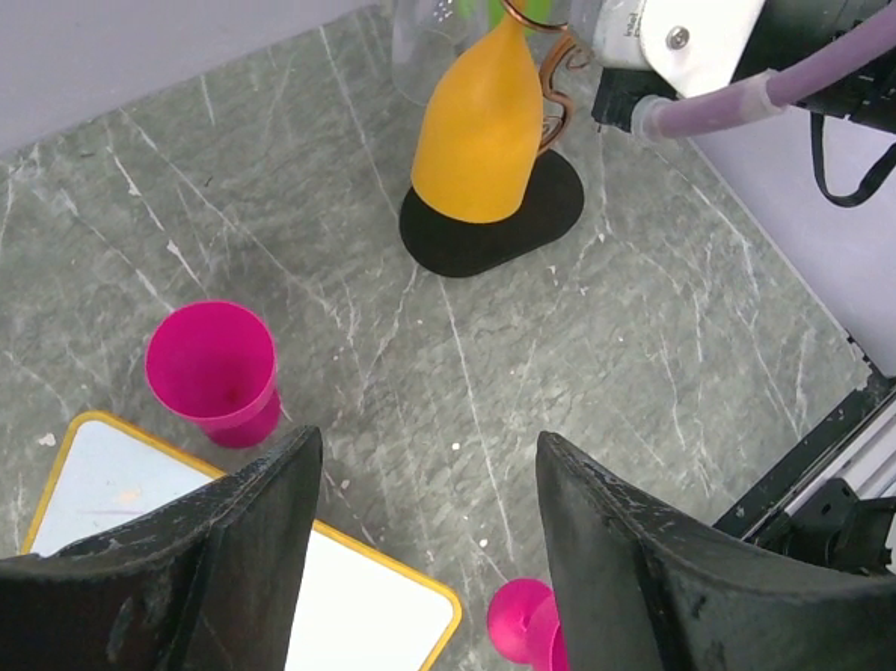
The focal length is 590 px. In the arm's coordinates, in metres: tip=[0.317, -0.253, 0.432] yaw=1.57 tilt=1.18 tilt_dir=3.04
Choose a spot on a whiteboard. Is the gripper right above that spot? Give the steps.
Whiteboard: pixel (376, 621)
Where the gripper would land: (342, 518)
Error right in the picture ≈ 0.021 m
Error up in the picture ≈ -0.076 m
Picture right, in the arm's axes = (cos(yaw), sin(yaw)) = (cos(1.57), sin(1.57)) = (0.001, 1.000)
Picture up, in the arm's axes = (-sin(yaw), cos(yaw)) = (-1.000, 0.001)
Move = error right · picture right + error up · picture up = 0.021 · (0.001, 1.000) + (-0.076) · (-1.000, 0.001) = (0.076, 0.021) m
Goal = tip + move = (0.317, -0.253) + (0.076, 0.021) = (0.393, -0.232) m
Length of the move = √(0.076² + 0.021²) = 0.079 m
Lined up (within 0.02 m)? 0.079 ≥ 0.02, so no
